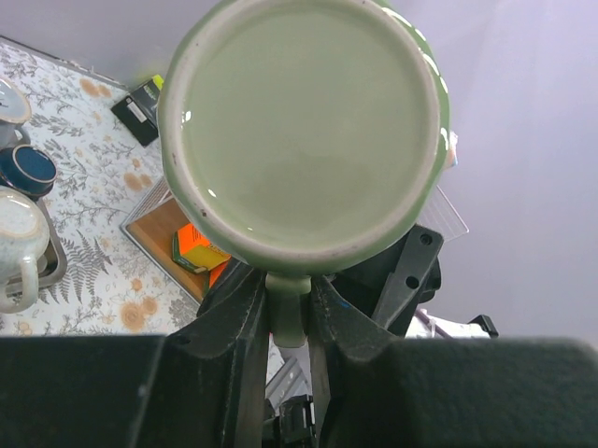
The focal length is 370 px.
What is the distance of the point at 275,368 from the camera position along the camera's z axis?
836mm

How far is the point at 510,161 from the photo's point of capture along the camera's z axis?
749 mm

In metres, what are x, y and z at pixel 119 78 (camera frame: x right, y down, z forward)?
(-0.381, -0.328, 0.802)

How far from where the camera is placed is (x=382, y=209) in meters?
0.094

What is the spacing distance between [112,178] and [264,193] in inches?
24.68

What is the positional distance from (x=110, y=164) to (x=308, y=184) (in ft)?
2.138

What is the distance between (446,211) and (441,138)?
61.4 cm

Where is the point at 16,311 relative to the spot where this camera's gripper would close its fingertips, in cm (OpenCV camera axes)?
(-28.0, 6.8, 22.1)

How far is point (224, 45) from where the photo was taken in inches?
3.70

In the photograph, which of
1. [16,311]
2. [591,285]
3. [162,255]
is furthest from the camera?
[591,285]

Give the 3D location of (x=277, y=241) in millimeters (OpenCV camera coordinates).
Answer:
(-4, 4, 97)

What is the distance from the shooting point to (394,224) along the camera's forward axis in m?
0.094

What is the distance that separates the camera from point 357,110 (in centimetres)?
9.3

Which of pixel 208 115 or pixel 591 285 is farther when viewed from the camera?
pixel 591 285

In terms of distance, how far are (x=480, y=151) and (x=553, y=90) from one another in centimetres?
17.2

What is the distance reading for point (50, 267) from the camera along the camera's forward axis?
456mm

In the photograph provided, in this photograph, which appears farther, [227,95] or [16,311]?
[16,311]

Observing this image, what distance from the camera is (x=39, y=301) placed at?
16.92 inches

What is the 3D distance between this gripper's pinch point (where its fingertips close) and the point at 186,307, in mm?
553

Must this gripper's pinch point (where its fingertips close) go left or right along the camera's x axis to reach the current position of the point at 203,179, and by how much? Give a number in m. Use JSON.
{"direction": "left", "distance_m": 0.022}

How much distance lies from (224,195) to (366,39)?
0.176 ft

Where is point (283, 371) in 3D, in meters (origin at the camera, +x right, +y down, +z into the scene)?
(-0.019, 0.336, 0.848)

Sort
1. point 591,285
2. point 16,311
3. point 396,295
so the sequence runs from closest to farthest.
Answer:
point 396,295 < point 16,311 < point 591,285

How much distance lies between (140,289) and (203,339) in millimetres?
556

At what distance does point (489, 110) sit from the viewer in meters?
0.757

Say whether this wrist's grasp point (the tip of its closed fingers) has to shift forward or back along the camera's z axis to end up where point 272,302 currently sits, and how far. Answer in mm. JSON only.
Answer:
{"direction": "back", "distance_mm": 36}
